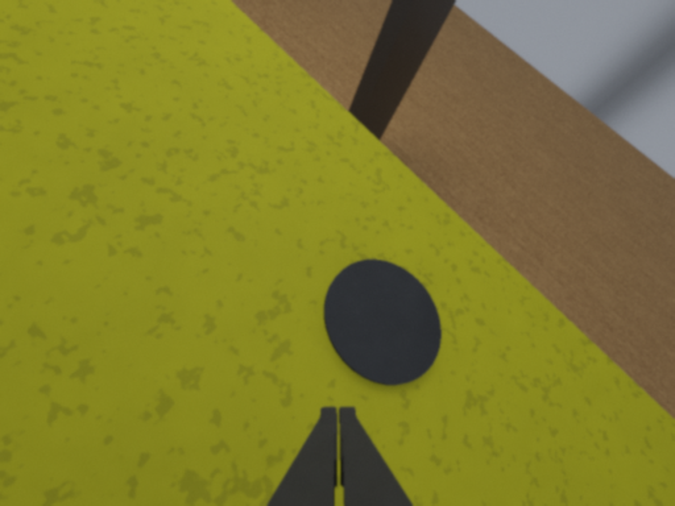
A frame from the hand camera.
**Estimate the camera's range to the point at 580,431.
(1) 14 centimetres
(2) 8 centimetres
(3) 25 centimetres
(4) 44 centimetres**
3

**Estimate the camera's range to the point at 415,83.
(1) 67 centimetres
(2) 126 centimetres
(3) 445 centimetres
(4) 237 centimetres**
4

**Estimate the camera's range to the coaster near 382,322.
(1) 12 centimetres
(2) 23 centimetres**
2

